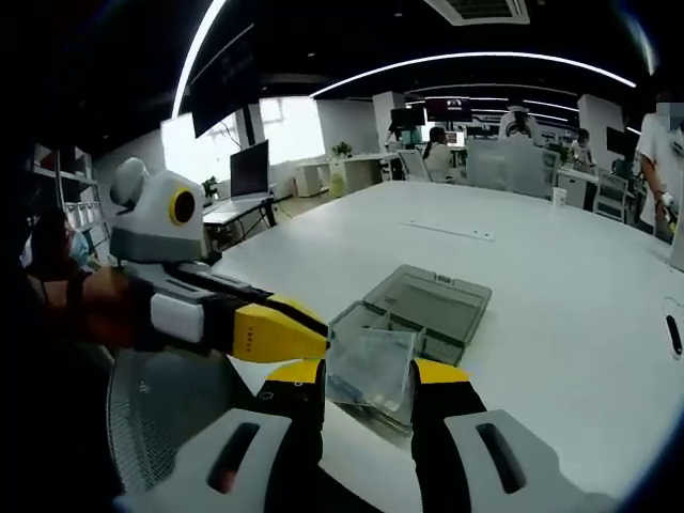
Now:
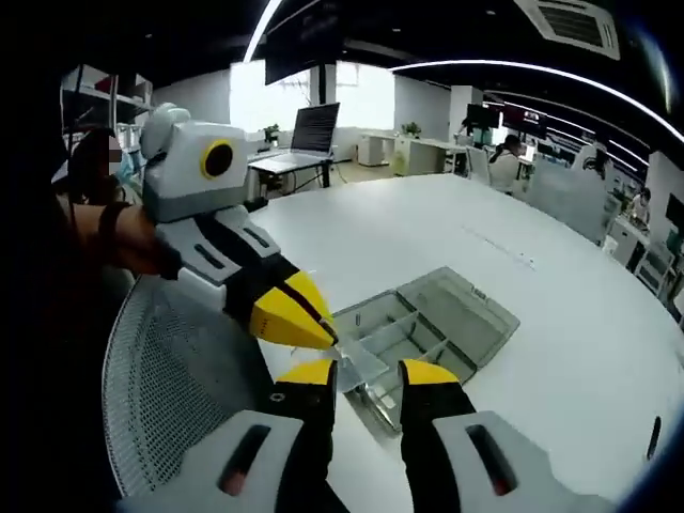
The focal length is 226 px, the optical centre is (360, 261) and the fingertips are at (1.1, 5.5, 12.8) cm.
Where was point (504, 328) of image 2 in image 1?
[478, 301]
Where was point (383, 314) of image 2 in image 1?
[356, 325]
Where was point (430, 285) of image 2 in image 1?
[394, 286]
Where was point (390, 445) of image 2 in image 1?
[402, 443]
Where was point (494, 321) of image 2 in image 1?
[465, 298]
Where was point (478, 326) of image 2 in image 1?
[452, 308]
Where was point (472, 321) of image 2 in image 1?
[445, 304]
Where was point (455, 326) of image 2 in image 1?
[430, 314]
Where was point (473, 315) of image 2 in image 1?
[444, 300]
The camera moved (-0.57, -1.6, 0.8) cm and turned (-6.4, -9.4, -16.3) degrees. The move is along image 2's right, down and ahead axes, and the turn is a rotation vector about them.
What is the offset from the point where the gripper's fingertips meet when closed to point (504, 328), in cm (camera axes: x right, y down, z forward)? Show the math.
Same point in image 1: (478, 301)
Lens distortion: too large to triangulate
Depth by eye ≈ 27.0 cm
Right of the camera ≈ 21.1 cm
Down from the camera ≈ 9.9 cm
From the fingertips = (right, down, depth) - fingertips = (21.1, 9.9, 27.0) - (1.1, 5.5, 12.8) = (20.0, 4.4, 14.2) cm
Between the fingers? no
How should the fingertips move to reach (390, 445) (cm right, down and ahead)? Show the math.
Same point in image 1: (402, 443)
Lens distortion: too large to triangulate
Depth by eye ≈ 17.5 cm
Right of the camera ≈ 3.2 cm
Down from the camera ≈ 19.1 cm
From the fingertips = (right, down, depth) - fingertips = (3.2, 19.1, 17.5) - (1.1, 5.5, 12.8) = (2.1, 13.6, 4.7) cm
Between the fingers? no
